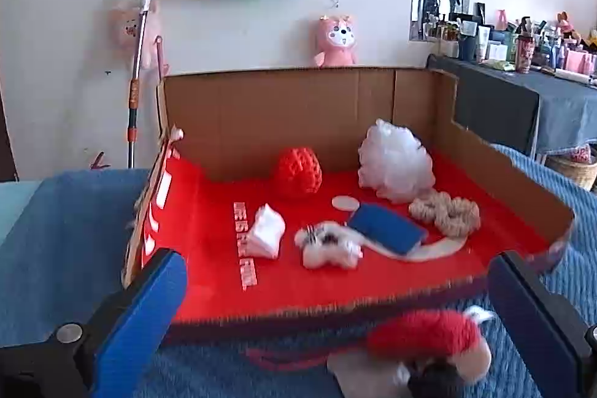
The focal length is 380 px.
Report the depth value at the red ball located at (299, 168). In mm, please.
396 mm
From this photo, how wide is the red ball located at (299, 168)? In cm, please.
5.1 cm
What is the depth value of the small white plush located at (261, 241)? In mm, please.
318 mm
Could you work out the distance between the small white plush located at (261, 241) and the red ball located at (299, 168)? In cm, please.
10.1 cm
